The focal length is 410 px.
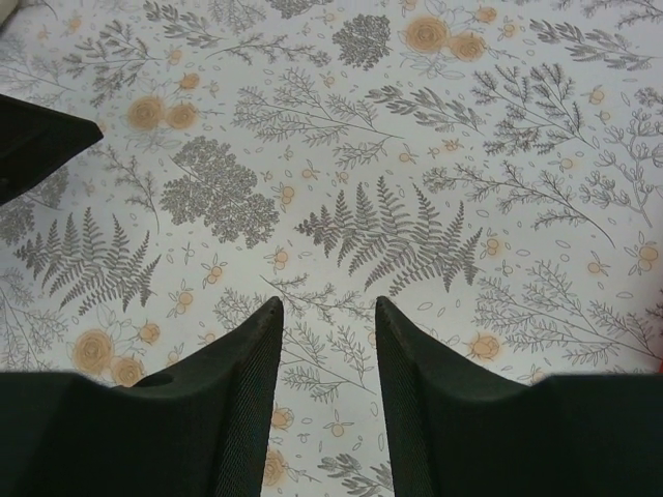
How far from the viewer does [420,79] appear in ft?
1.23

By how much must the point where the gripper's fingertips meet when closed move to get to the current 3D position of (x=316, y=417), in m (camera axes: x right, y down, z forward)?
(-0.011, 0.113, 0.175)

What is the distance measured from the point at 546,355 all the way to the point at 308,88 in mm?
312

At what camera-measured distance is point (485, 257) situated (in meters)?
0.33

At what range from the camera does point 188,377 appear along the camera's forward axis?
76 millimetres

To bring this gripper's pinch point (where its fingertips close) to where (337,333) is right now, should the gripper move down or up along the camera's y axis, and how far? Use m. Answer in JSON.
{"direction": "down", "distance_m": 0.048}

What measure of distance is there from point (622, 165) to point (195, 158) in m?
0.38

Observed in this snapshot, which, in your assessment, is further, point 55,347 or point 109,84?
point 109,84

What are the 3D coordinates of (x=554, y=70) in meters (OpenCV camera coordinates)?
(0.198, -0.162, 0.357)

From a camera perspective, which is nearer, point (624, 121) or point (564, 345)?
point (564, 345)

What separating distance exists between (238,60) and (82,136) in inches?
7.42

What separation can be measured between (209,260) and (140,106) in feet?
0.61

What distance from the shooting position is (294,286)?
35.0cm

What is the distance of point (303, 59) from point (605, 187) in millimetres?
295

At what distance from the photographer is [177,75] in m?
0.41

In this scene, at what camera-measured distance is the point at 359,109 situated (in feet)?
1.24

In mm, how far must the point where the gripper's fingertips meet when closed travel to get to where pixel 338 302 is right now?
194

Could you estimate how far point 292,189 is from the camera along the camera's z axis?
0.37 metres

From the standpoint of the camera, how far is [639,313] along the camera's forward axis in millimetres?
306

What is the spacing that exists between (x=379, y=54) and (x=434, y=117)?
8.5cm

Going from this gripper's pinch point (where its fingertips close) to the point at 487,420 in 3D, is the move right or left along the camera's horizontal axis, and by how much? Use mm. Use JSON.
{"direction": "right", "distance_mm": 19}

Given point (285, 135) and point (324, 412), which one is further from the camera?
point (285, 135)

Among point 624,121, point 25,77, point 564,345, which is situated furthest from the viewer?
point 25,77

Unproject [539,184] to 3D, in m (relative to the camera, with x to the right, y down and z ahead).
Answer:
(0.173, -0.057, 0.338)

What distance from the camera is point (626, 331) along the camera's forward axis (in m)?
0.30

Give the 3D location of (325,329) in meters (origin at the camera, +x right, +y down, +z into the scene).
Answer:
(-0.005, 0.064, 0.339)

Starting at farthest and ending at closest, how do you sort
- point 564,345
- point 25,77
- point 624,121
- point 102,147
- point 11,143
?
point 25,77, point 102,147, point 624,121, point 564,345, point 11,143
